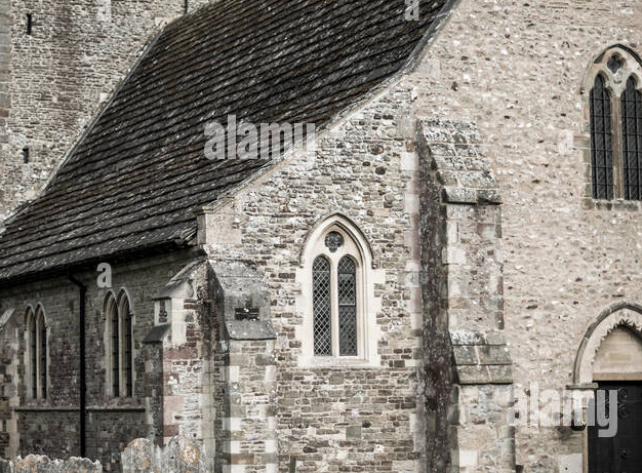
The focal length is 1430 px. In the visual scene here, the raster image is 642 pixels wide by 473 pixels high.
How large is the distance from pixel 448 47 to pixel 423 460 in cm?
614

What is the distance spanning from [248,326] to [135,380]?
3.97 m

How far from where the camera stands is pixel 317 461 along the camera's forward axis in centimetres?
2029

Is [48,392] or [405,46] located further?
[48,392]

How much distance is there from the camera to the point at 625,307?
73.9ft

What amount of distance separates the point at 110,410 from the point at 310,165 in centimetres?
586

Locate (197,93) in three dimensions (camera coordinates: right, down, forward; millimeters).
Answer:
(-2425, -2798, 27830)

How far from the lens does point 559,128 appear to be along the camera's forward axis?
2237cm

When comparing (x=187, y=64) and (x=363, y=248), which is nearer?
(x=363, y=248)

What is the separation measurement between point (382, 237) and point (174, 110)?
865 cm

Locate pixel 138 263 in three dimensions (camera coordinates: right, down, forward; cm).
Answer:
(-288, 42, 2247)

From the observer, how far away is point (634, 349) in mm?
22741

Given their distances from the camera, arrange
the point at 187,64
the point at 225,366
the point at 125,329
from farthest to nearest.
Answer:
the point at 187,64
the point at 125,329
the point at 225,366

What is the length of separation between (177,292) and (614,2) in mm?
8649

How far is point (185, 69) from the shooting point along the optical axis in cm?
3010

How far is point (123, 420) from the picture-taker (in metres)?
23.0

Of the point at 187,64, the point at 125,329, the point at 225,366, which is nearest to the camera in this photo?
the point at 225,366

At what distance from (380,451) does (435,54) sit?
5.93 metres

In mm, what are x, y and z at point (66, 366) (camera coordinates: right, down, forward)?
(-4596, 2350, 25618)

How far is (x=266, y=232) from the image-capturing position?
66.8 ft

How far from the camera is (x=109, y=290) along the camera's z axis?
23.7m

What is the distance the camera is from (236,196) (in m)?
20.2

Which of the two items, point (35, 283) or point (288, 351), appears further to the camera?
point (35, 283)
